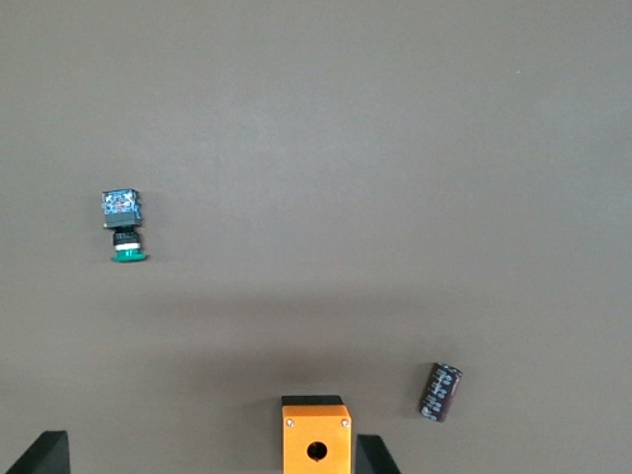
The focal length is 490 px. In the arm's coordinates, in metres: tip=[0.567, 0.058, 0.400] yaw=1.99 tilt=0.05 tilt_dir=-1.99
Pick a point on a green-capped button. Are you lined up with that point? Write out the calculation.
Green-capped button: at (124, 227)
Where the gripper would land: (248, 293)
Error right in the image: about -0.135 m
Error up in the image: about 0.078 m
Image right, in the arm's axes = (cos(yaw), sin(yaw)) = (cos(1.99), sin(1.99)) = (-0.407, 0.913)
Image up, in the arm's axes = (-sin(yaw), cos(yaw)) = (-0.913, -0.407)
Move = error right * image right + error up * image up = -0.135 * (-0.407, 0.913) + 0.078 * (-0.913, -0.407) = (-0.016, -0.155) m
Goal = tip + move = (0.567, 0.058) + (-0.016, -0.155) = (0.551, -0.097) m
Length of the move = sqrt((-0.016)^2 + (-0.155)^2) = 0.156 m
Lined up (within 0.02 m)? 0.156 >= 0.02, so no
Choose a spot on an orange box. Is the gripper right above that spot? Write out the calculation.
Orange box: at (316, 441)
Where the gripper would land: (248, 293)
Error right in the image: about 0.072 m
Error up in the image: about -0.159 m
Image right, in the arm's axes = (cos(yaw), sin(yaw)) = (cos(1.99), sin(1.99)) = (-0.407, 0.913)
Image up, in the arm's axes = (-sin(yaw), cos(yaw)) = (-0.913, -0.407)
Move = error right * image right + error up * image up = 0.072 * (-0.407, 0.913) + (-0.159) * (-0.913, -0.407) = (0.116, 0.130) m
Goal = tip + move = (0.567, 0.058) + (0.116, 0.130) = (0.683, 0.188) m
Length of the move = sqrt(0.116^2 + 0.130^2) = 0.174 m
Lined up (within 0.02 m)? 0.174 >= 0.02, so no
